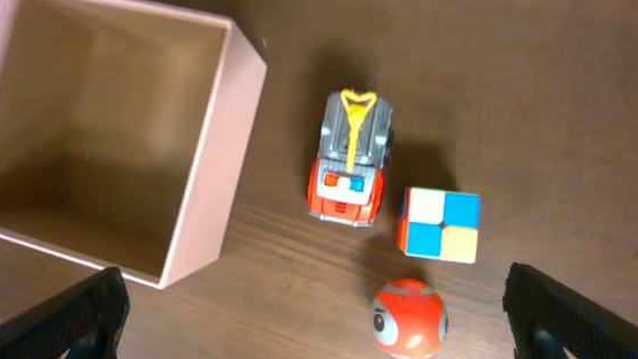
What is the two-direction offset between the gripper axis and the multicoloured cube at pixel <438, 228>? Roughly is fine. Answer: It's 10 cm right and 9 cm down.
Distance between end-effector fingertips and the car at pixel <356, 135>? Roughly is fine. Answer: 18 cm away.
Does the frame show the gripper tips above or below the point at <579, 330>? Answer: In the frame, the gripper tips are above the point at <579, 330>.
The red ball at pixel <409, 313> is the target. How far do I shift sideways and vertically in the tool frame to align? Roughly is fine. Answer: You'd move 7 cm right and 15 cm down.
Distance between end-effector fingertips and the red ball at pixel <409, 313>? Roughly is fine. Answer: 21 cm away.
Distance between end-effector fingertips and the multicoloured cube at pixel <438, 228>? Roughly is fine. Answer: 20 cm away.
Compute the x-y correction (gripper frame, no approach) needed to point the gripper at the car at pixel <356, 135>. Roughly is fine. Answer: The gripper should go 4 cm right and 3 cm down.
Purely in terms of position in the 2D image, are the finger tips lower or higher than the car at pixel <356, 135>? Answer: The finger tips are lower in the 2D image.
